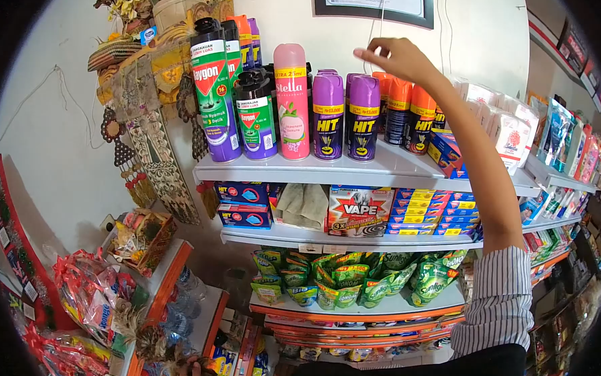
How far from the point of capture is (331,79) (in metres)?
0.30

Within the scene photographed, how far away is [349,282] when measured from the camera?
622mm

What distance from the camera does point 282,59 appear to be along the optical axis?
0.932 ft

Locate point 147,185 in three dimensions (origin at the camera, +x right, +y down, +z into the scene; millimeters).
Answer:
(-532, -14, 576)

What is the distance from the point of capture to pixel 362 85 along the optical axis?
11.39 inches

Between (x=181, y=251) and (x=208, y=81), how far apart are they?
48.2cm

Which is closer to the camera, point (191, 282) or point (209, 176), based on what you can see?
point (209, 176)

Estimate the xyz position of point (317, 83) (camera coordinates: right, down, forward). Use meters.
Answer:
(0.027, -0.171, 0.306)

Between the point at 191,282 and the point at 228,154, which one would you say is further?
the point at 191,282

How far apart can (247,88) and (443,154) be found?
38.1 cm

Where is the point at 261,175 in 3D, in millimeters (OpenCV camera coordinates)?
(-71, -23, 375)

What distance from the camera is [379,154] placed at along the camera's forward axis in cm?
38.9

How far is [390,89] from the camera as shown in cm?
35.8

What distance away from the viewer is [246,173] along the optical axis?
1.230 ft

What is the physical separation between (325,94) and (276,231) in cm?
33.9

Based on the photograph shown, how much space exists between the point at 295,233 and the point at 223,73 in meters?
0.38

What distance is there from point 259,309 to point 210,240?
0.68 m

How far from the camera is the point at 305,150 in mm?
379

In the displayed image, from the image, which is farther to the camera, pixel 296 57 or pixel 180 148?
pixel 180 148

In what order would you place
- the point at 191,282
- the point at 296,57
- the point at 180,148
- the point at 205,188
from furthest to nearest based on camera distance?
the point at 180,148 → the point at 191,282 → the point at 205,188 → the point at 296,57

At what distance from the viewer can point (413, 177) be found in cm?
32.4

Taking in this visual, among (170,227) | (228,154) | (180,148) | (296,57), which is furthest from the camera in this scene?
(180,148)

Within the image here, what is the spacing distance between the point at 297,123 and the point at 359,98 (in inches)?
4.37
